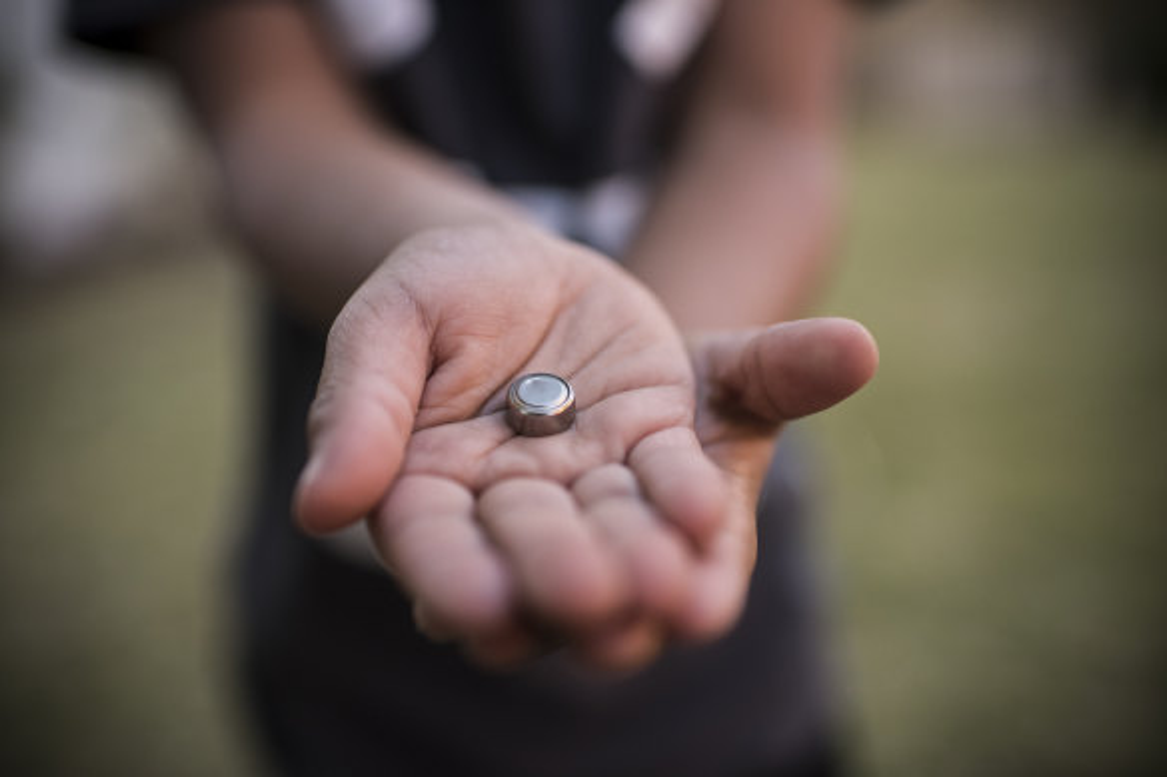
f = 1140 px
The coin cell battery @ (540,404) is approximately 1.2 cm in width.
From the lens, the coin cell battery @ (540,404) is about 19.2 cm away.
